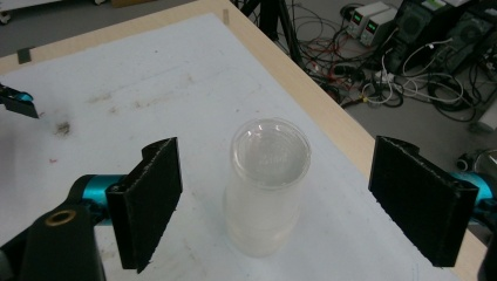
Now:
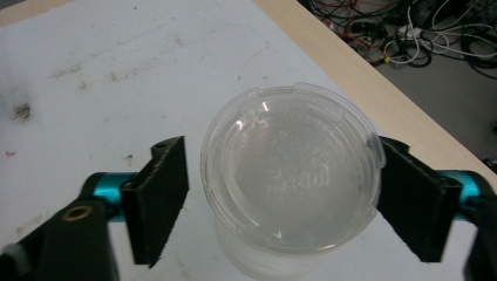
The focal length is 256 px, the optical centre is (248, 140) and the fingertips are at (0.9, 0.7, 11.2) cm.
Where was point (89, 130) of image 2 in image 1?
[117, 145]
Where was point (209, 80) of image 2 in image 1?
[213, 111]
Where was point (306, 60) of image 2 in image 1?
[289, 99]
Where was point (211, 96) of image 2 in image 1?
[215, 123]
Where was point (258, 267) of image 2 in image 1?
[250, 248]
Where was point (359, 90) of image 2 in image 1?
[329, 124]
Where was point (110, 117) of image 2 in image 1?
[134, 136]
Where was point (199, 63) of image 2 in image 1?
[206, 98]
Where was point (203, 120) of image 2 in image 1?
[208, 141]
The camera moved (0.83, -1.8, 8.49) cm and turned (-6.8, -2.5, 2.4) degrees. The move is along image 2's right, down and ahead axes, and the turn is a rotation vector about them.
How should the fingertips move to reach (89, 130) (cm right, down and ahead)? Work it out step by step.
Same point in image 1: (117, 145)
Lens distortion: small
Without the rotation = (117, 145) rotated by (6.8, 2.5, -2.4) degrees = (130, 120)
Shift in x = 130 - 89 = 41 px
Pixels from centre = 130 - 248 = -118 px
Depth = (focal length * move right - pixels from centre * move ahead) / shift = (256 * 0.83 - (-118) * 8.49) / 41 = (212.48 - (-1001.82)) / 41 = 1214.3 / 41 = 29.6 cm
Right of the camera ≈ -18.6 cm
Down from the camera ≈ -1.1 cm
Offset = (right, down, depth) - fingertips = (-18.6, -1.1, 29.6) - (0.9, 0.7, 11.2) = (-19.5, -1.8, 18.4) cm
Would closing now pinch that exact spot? no
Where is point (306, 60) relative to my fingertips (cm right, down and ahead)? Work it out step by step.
Same point in image 1: (289, 99)
Lens distortion: small
Without the rotation = (289, 99) rotated by (6.8, 2.5, -2.4) degrees = (299, 65)
Shift in x = 299 - 306 = -7 px, too small to triangulate
Estimated depth ≈ 32.5 cm
Right of the camera = (x - centre x) * depth / focal length = (306 - 248) * 32.5 / 256 = 7.4 cm
Down from the camera = (y - centre y) * depth / focal length = (60 - 140) * 32.5 / 256 = -10.2 cm
Offset = (right, down, depth) - fingertips = (7.4, -10.2, 32.5) - (0.9, 0.7, 11.2) = (6.5, -10.9, 21.3) cm
Would closing now pinch that exact spot? no
